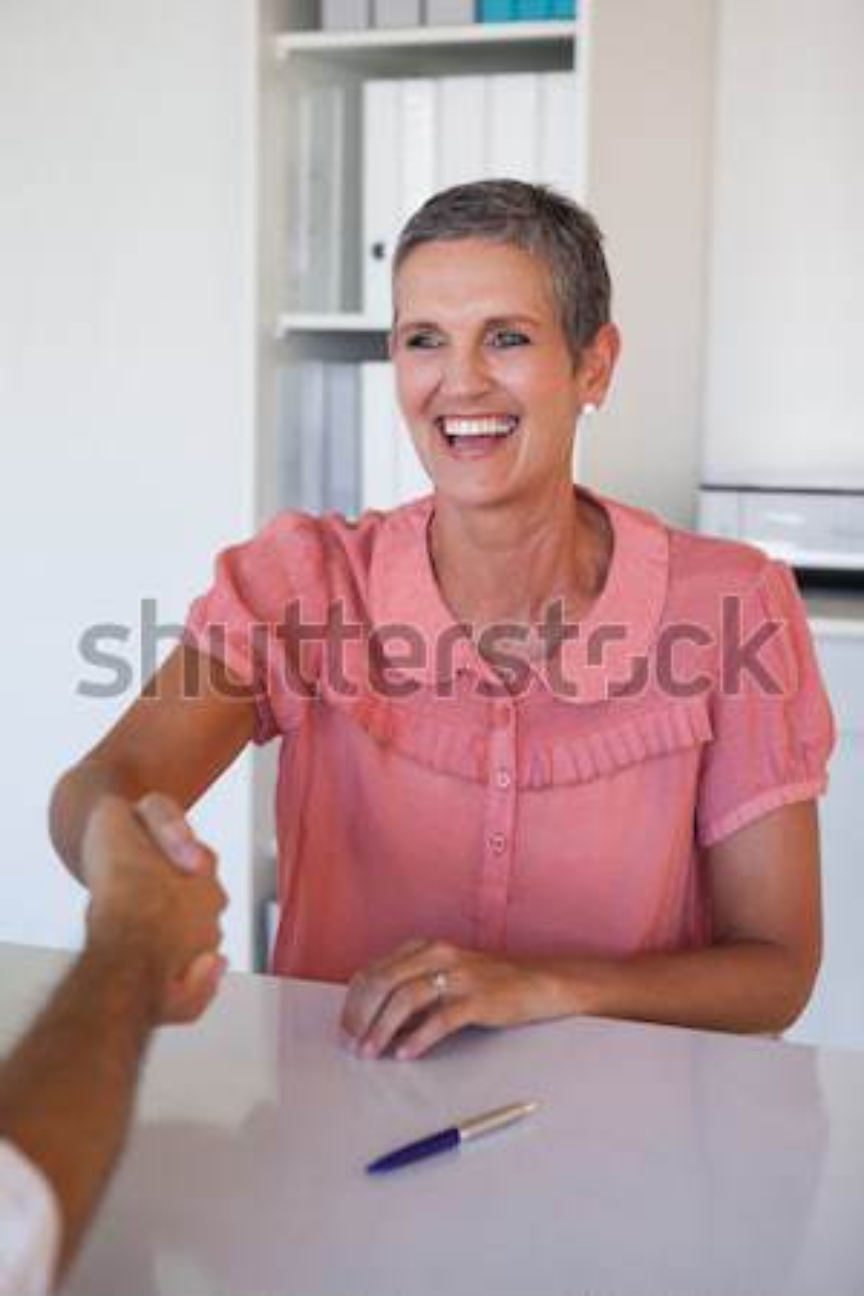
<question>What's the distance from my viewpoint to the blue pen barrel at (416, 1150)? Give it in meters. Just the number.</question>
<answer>1.83</answer>
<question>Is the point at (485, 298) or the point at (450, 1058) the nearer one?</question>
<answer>point at (450, 1058)</answer>
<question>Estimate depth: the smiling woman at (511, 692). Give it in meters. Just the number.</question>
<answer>2.33</answer>
